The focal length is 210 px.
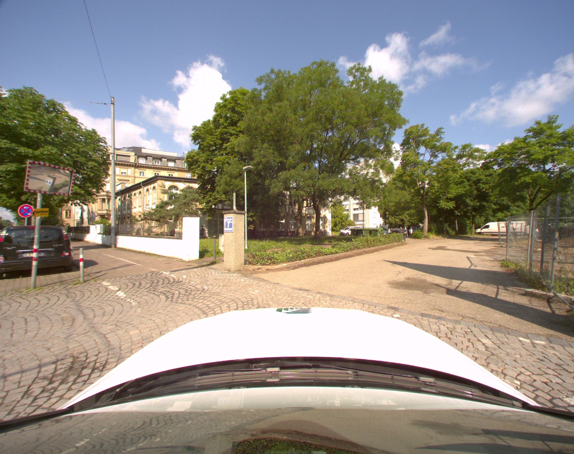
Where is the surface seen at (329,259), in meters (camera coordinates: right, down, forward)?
(1.71, 1.46, 9.42)

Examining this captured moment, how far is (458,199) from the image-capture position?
2828cm

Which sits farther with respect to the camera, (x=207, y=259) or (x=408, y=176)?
(x=408, y=176)

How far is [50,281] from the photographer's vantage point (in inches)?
226

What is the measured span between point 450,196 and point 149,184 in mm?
38668

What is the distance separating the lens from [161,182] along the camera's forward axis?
88.5ft

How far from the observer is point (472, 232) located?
34.7m

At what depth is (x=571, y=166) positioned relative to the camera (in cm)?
1742

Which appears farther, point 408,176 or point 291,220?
point 291,220

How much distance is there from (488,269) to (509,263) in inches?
34.6

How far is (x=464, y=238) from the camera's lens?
96.3 feet

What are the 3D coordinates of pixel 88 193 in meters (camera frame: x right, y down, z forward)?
(-5.99, -0.94, 6.36)

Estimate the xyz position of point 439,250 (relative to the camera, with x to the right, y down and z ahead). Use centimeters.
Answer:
(1030, 168, 1495)

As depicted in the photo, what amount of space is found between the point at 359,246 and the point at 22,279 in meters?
13.8

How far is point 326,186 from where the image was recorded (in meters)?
13.0

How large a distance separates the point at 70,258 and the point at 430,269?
1246 cm

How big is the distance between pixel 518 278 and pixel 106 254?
16.4 m

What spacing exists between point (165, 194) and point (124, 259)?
20.7m

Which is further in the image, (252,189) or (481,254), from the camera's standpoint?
(252,189)

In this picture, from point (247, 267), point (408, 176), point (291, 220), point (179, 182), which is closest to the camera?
point (247, 267)

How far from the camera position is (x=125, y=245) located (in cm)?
1562

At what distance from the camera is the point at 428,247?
1679 centimetres

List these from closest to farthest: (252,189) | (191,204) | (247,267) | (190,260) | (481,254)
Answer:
(247,267) < (190,260) < (481,254) < (252,189) < (191,204)
